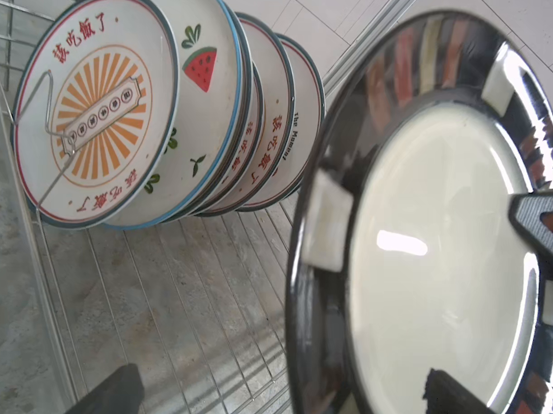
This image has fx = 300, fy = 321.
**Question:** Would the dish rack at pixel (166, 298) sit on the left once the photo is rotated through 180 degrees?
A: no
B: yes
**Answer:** A

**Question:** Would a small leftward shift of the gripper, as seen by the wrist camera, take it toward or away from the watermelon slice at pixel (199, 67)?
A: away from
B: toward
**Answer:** B

